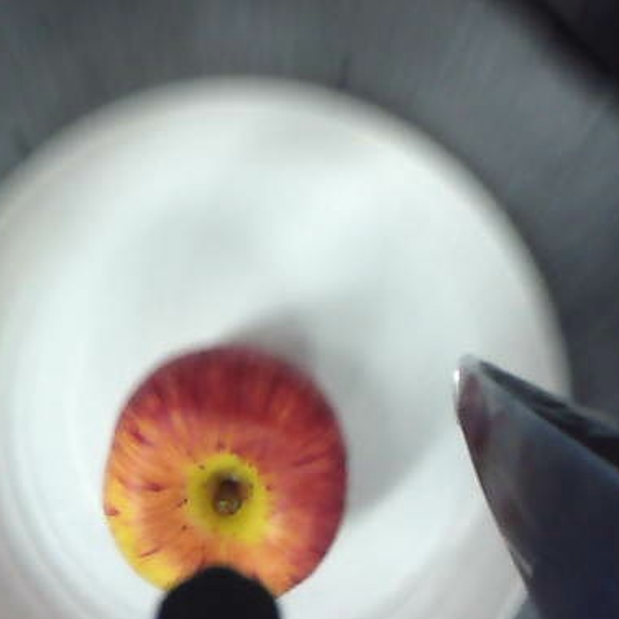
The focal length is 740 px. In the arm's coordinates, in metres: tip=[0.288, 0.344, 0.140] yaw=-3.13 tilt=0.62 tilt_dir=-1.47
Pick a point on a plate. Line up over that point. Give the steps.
Plate: at (161, 253)
Where the gripper would land: (217, 390)
Offset right in the picture ≈ -0.021 m
Offset up in the picture ≈ 0.048 m
Picture right, in the arm's axes = (cos(yaw), sin(yaw)) = (cos(-3.13), sin(-3.13)) = (-1.000, -0.012)
Picture up, in the arm's axes = (-sin(yaw), cos(yaw)) = (0.012, -1.000)
Move = offset right · picture right + offset up · picture up = -0.021 · (-1.000, -0.012) + 0.048 · (0.012, -1.000) = (0.022, -0.048) m
New position = tip + move = (0.288, 0.344) + (0.022, -0.048) = (0.310, 0.296) m
Distance to move = √(0.022² + (-0.048)²) = 0.053 m
Lined up before the move (within 0.02 m)? 0.053 ≥ 0.02, so no
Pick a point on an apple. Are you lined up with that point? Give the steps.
Apple: at (227, 483)
Where the gripper would land: (217, 390)
Offset right in the picture ≈ 0.003 m
Offset up in the picture ≈ -0.022 m
Picture right, in the arm's axes = (cos(yaw), sin(yaw)) = (cos(-3.13), sin(-3.13)) = (-1.000, -0.012)
Picture up, in the arm's axes = (-sin(yaw), cos(yaw)) = (0.012, -1.000)
Move = offset right · picture right + offset up · picture up = 0.003 · (-1.000, -0.012) + (-0.022) · (0.012, -1.000) = (-0.003, 0.022) m
New position = tip + move = (0.288, 0.344) + (-0.003, 0.022) = (0.285, 0.366) m
Distance to move = √((-0.003)² + 0.022²) = 0.022 m
Lined up (within 0.02 m)? 0.022 ≥ 0.02, so no
